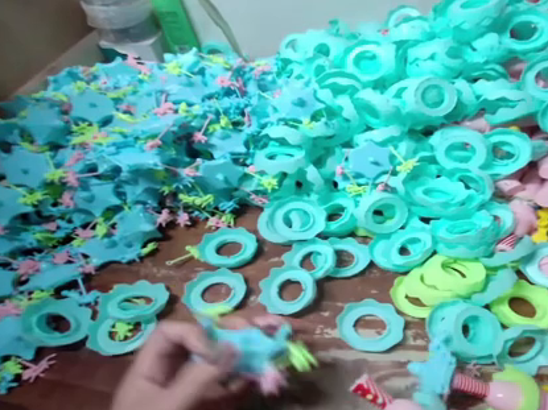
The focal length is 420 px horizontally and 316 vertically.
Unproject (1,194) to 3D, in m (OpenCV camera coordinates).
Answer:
(-0.249, -0.012, 0.435)

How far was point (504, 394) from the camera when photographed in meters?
0.27

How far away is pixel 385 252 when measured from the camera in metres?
0.40

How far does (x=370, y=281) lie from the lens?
1.313 ft

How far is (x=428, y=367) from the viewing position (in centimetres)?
28.7

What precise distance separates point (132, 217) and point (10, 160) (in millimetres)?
132

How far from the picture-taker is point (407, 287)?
371mm

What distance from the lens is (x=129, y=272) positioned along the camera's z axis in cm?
45.6

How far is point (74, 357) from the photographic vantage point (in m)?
0.39

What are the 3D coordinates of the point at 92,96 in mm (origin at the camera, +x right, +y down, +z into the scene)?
(-186, -152, 476)

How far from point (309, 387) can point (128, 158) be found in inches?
11.69

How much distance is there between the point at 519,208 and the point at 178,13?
2.009 feet

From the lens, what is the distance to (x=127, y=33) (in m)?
0.66

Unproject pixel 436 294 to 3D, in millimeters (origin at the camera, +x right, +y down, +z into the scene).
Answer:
(145, 106, 348)

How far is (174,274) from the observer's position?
1.449ft
